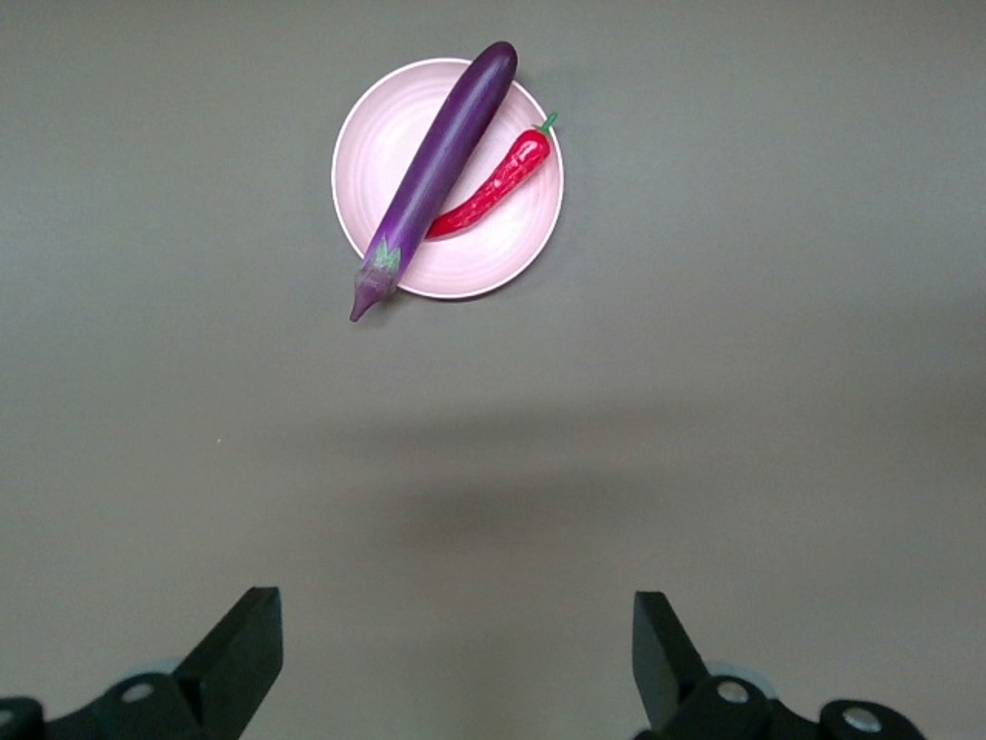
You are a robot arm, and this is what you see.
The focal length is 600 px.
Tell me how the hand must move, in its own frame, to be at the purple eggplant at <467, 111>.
Move the gripper 0.01m left, 0.24m up and 0.33m forward.
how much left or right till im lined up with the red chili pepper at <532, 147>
0.04m right, more or less.
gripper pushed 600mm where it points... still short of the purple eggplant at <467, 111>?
no
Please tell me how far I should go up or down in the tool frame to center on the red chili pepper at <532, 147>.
Move the gripper 0.22m up.
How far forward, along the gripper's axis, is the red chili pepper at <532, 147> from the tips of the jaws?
The red chili pepper at <532, 147>: 0.35m.
